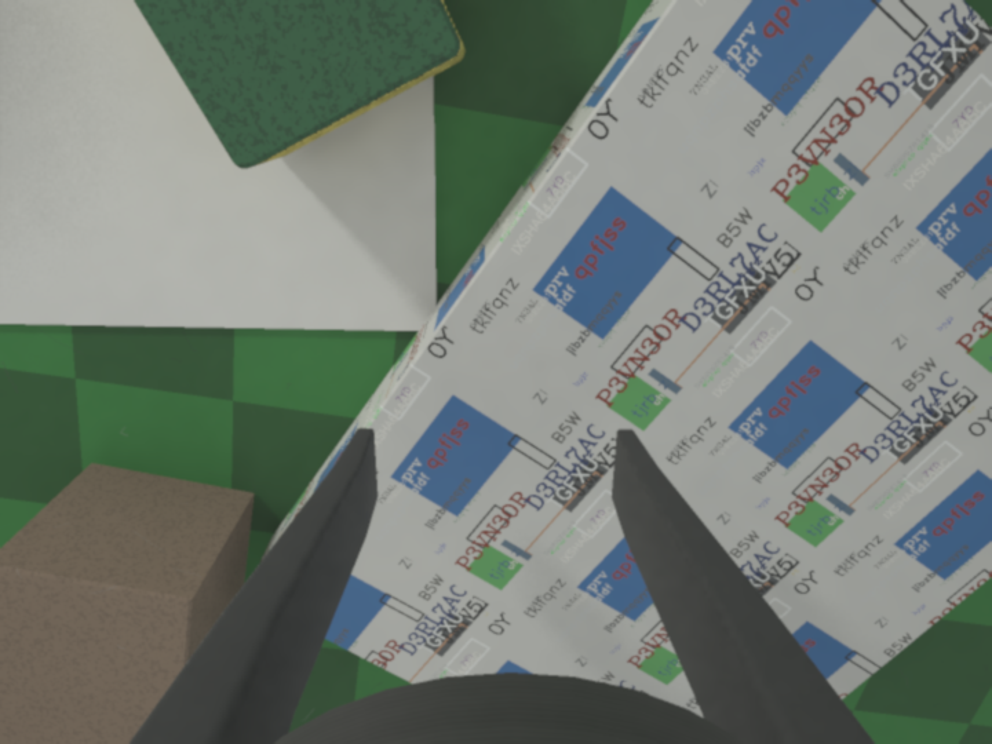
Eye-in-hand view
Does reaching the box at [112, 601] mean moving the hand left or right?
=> left
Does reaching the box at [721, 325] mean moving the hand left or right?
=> right
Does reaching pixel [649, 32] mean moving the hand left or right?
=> right
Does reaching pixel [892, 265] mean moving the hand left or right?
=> right
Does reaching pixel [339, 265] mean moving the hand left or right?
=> left
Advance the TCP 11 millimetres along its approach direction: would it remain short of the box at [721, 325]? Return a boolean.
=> true
